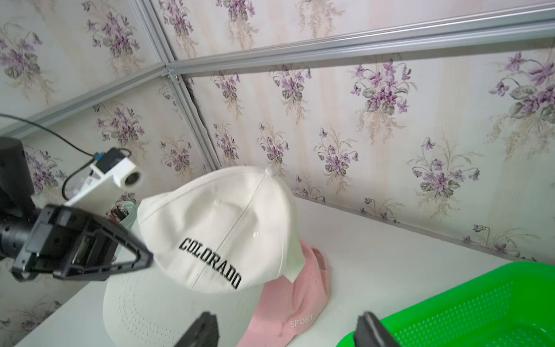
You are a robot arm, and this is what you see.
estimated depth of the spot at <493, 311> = 36.0 centimetres
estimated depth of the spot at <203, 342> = 8.2 centimetres
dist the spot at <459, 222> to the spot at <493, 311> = 19.3 centimetres
